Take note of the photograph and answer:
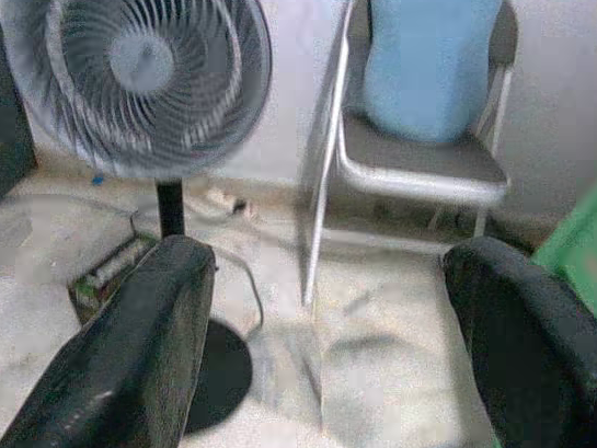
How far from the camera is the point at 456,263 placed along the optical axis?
98 millimetres

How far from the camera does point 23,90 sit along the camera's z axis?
1.435 feet

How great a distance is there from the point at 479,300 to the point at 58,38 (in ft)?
1.588

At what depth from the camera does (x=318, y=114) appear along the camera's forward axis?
1.252 metres

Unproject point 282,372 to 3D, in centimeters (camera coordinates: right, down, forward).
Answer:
(-3.4, 31.4, 93.5)

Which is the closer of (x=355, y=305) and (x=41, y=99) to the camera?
(x=41, y=99)

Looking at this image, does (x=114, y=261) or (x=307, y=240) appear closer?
(x=114, y=261)

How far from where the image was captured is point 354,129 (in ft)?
3.405

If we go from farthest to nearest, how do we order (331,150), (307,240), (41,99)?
(307,240), (331,150), (41,99)

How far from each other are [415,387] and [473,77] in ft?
2.267

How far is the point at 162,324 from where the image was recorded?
0.065m

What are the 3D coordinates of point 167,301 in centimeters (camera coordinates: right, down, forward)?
(-2.1, 1.2, 6.9)

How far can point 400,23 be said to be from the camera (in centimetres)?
97.5

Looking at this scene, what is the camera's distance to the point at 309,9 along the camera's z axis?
1.100 metres

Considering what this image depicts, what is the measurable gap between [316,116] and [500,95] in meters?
0.472

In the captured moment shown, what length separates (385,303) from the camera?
3.661 ft

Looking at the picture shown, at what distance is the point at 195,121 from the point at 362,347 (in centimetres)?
69.6

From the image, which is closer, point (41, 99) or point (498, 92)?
point (41, 99)

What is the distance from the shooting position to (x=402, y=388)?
0.937 meters

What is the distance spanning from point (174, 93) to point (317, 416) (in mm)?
674

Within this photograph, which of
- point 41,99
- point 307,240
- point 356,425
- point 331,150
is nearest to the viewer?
point 41,99

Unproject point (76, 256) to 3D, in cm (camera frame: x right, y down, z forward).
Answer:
(-56.1, 8.4, 112.0)

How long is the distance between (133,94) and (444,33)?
75.6 centimetres
